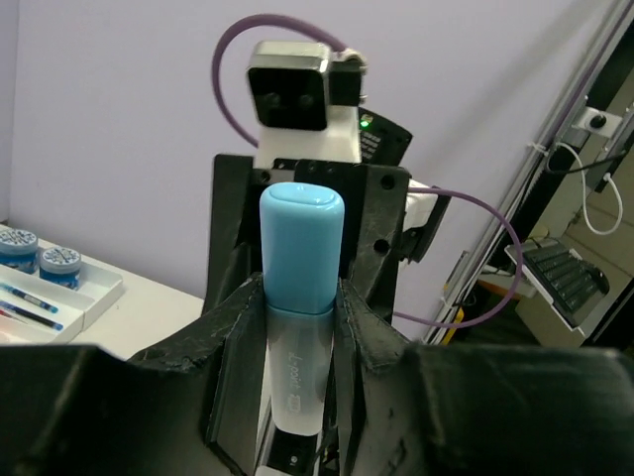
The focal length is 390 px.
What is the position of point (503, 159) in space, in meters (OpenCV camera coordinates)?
(0.348, -0.154, 0.722)

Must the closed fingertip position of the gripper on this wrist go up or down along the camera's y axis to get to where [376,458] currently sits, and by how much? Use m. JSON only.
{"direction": "down", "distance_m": 0.018}

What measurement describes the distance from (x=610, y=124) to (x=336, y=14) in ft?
1.635

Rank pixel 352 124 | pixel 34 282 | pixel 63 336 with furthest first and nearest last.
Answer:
1. pixel 34 282
2. pixel 63 336
3. pixel 352 124

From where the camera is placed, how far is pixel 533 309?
350.8 cm

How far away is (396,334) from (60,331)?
0.672 m

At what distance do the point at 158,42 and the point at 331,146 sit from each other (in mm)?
666

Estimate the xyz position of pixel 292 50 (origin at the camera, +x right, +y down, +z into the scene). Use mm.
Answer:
(-12, -96, 195)

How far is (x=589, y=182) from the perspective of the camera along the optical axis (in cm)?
60.3

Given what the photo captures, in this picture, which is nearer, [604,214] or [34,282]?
[34,282]

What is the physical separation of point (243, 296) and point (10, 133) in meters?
0.952

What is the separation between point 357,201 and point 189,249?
0.732 meters

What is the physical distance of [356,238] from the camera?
0.634 feet

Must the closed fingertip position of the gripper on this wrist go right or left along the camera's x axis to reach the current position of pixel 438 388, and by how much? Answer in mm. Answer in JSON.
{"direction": "right", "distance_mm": 17}

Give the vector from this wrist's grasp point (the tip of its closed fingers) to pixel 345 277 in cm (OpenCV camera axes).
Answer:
(2.0, 0.1, 4.1)

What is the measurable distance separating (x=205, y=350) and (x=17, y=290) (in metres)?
0.784

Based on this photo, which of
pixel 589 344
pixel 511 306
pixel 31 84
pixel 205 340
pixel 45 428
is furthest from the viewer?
pixel 511 306

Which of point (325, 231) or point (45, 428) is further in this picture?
point (325, 231)

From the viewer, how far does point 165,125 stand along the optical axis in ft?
2.534

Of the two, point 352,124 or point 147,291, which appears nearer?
point 352,124

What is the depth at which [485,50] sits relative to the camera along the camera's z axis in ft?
2.151

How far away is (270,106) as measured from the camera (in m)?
0.210

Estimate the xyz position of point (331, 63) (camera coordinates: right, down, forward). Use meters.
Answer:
(0.007, -0.090, 0.197)

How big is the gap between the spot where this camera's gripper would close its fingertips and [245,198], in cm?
6.9

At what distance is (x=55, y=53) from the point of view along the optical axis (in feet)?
2.444

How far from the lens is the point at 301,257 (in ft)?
0.366

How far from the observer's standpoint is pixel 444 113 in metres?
0.701
